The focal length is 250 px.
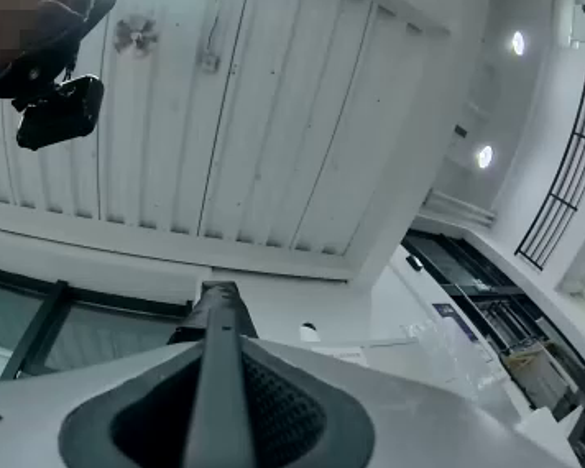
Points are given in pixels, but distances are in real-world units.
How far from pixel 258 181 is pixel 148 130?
0.74 m

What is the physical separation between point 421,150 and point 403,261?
4.710 ft

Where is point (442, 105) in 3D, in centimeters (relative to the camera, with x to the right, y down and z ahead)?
(100.3, -78.4, 144.4)

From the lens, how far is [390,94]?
146.7 centimetres

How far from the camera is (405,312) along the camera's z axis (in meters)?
1.94

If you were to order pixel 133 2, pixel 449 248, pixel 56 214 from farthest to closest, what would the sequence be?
pixel 449 248 > pixel 56 214 > pixel 133 2

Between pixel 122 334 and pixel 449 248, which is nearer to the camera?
pixel 122 334

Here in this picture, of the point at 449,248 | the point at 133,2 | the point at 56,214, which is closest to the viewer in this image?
the point at 133,2

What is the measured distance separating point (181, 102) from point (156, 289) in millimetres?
1174

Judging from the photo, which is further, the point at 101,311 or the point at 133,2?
the point at 101,311

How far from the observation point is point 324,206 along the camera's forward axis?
1782 millimetres

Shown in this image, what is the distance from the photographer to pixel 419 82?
1.47m

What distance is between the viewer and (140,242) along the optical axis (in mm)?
1396

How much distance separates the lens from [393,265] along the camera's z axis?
2.54 m

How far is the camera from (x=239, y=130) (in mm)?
1334

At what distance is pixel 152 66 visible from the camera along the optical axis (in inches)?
39.05

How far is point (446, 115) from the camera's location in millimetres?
1449

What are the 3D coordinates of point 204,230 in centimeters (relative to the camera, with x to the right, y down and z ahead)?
(-59.9, -1.9, 163.1)

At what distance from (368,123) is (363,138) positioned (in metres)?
0.10

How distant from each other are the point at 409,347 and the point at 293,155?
1189mm

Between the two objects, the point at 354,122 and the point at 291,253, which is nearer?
the point at 354,122

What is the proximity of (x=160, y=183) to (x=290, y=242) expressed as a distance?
1019 mm

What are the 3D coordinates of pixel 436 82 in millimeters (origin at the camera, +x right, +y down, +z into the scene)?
(981, -937, 1422)
